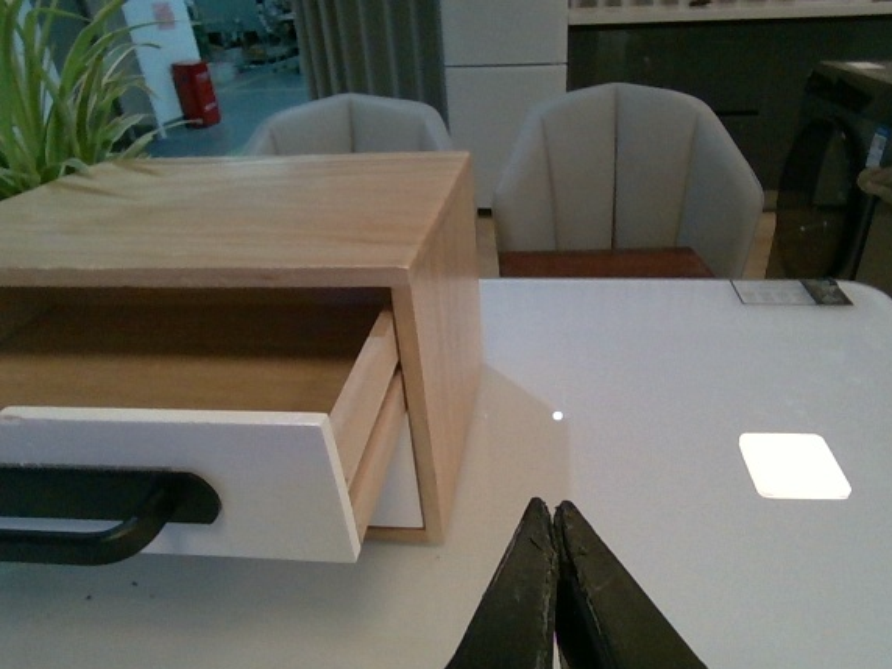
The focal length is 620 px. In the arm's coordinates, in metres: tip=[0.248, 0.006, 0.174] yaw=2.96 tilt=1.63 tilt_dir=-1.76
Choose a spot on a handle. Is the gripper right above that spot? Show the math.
Handle: at (94, 506)
Spot straight below the gripper: below the picture
Gap right in the picture ≈ -0.182 m
Gap up in the picture ≈ 0.129 m
Picture right, in the arm's axes = (cos(yaw), sin(yaw)) = (cos(2.96), sin(2.96)) = (-0.984, 0.181)
Picture up, in the arm's axes = (-sin(yaw), cos(yaw)) = (-0.181, -0.984)
Move = gap right × picture right + gap up × picture up = -0.182 × (-0.984, 0.181) + 0.129 × (-0.181, -0.984) = (0.156, -0.160) m
New position = tip + move = (0.248, 0.006) + (0.156, -0.160) = (0.404, -0.154) m
Length of the move = √(0.156² + (-0.160)²) = 0.223 m
Lined up (within 0.02 m)? 0.223 ≥ 0.02, so no
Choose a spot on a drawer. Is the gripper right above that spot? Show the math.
Drawer: at (173, 476)
Spot straight below the gripper: below the picture
Gap right in the picture ≈ -0.145 m
Gap up in the picture ≈ 0.129 m
Picture right, in the arm's axes = (cos(yaw), sin(yaw)) = (cos(2.96), sin(2.96)) = (-0.984, 0.181)
Picture up, in the arm's axes = (-sin(yaw), cos(yaw)) = (-0.181, -0.984)
Move = gap right × picture right + gap up × picture up = -0.145 × (-0.984, 0.181) + 0.129 × (-0.181, -0.984) = (0.119, -0.153) m
New position = tip + move = (0.248, 0.006) + (0.119, -0.153) = (0.367, -0.147) m
Length of the move = √(0.119² + (-0.153)²) = 0.194 m
Lined up (within 0.02 m)? 0.194 ≥ 0.02, so no
